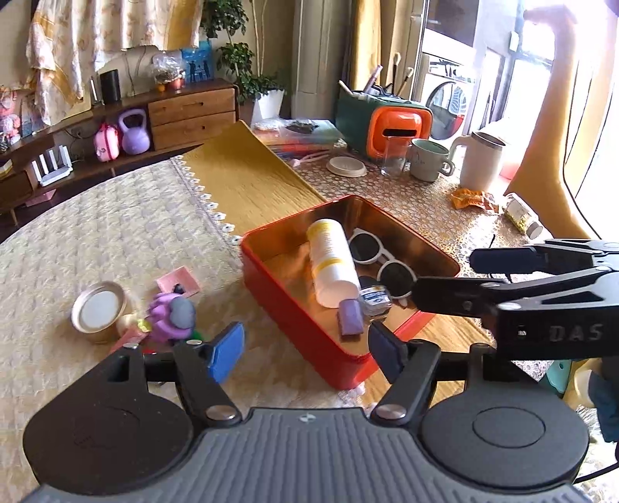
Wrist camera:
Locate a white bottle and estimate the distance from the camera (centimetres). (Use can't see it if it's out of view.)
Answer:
(333, 267), 29.0cm
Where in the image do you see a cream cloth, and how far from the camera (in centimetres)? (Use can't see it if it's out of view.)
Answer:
(97, 240), 37.3cm
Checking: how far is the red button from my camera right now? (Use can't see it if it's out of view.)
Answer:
can't see it
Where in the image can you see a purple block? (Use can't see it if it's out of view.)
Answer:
(350, 320)
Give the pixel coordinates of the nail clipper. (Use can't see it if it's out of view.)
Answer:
can't see it
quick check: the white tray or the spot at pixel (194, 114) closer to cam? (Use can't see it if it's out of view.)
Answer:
can't see it
